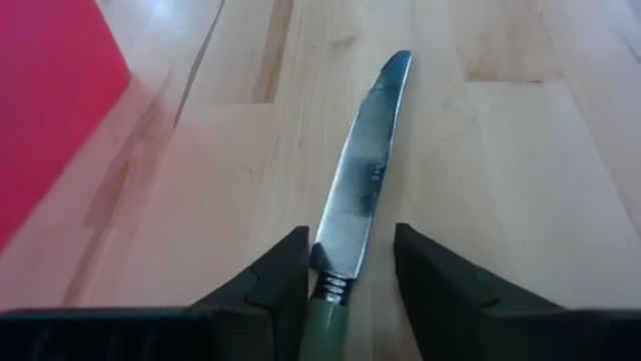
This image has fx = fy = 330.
measured fingertip distance to the handle at (326, 316) - 28 mm
